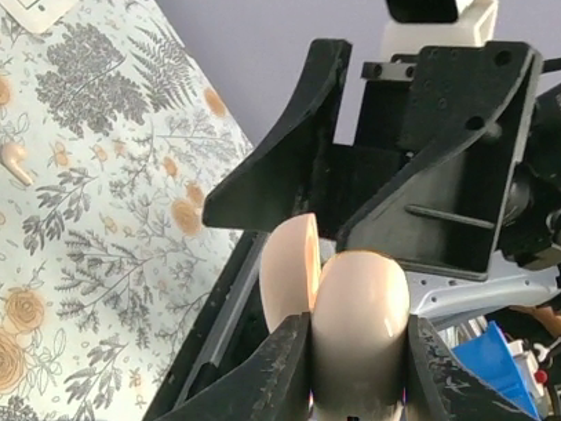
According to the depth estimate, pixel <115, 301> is 47.3 centimeters from the camera.
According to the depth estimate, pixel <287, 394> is 9.6 centimeters from the camera.
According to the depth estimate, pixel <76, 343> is 42.4 centimeters from the camera.
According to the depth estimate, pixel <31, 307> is 40.7 centimeters from the camera.
